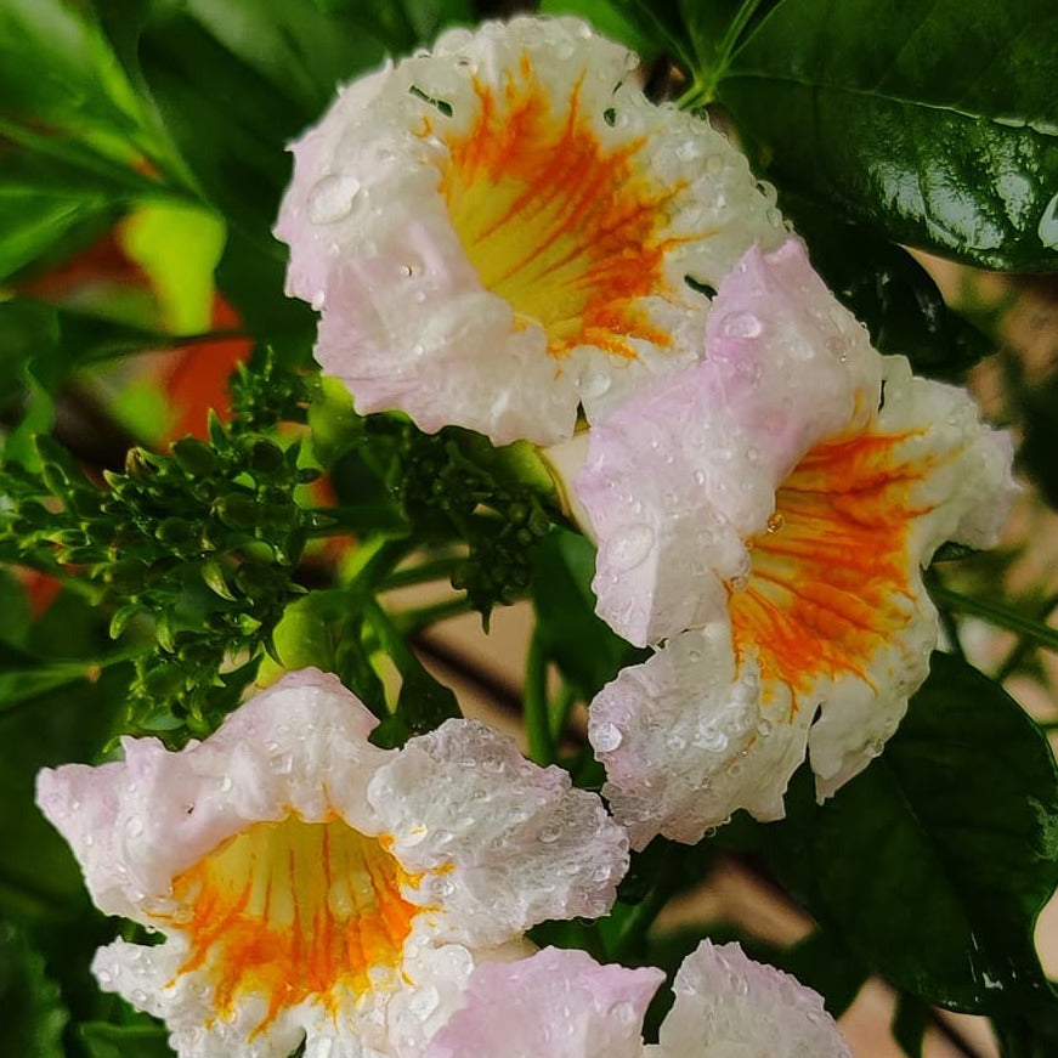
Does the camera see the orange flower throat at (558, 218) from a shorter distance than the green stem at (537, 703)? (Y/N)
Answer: Y.
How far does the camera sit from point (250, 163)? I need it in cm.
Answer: 24.4 centimetres.
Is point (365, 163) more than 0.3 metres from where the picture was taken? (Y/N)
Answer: N.
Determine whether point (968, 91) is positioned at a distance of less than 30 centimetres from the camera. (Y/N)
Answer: Y.
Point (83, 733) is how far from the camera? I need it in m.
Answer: 0.273 metres.
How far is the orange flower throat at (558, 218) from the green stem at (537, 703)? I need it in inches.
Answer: 3.0 inches.
